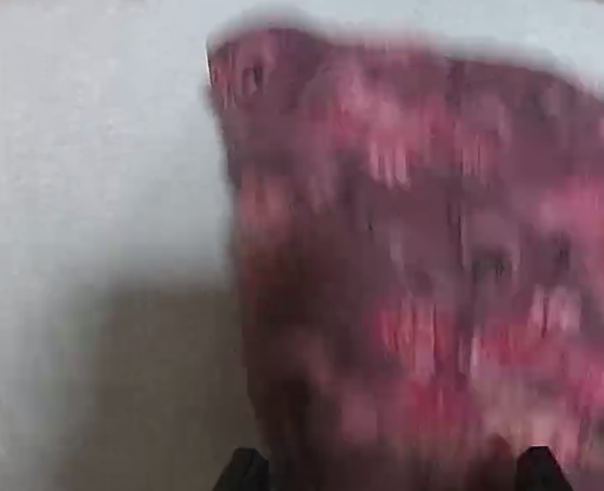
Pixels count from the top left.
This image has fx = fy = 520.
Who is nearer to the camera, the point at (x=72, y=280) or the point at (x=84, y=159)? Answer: point at (x=72, y=280)
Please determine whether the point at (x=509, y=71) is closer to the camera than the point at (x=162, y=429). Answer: nope
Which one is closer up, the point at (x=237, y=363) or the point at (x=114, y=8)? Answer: point at (x=237, y=363)
